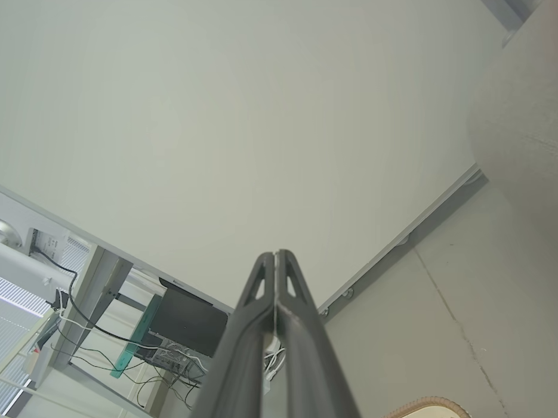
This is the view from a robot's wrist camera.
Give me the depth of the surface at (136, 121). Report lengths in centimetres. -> 61.9 centimetres.
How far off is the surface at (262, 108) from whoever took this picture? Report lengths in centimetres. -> 61.0 centimetres.
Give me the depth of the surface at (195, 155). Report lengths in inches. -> 25.9 inches.
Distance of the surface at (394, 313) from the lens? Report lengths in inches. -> 28.8 inches.
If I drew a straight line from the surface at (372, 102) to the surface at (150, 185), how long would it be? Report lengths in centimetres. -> 53.1 centimetres.
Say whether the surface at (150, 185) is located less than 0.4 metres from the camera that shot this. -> No.
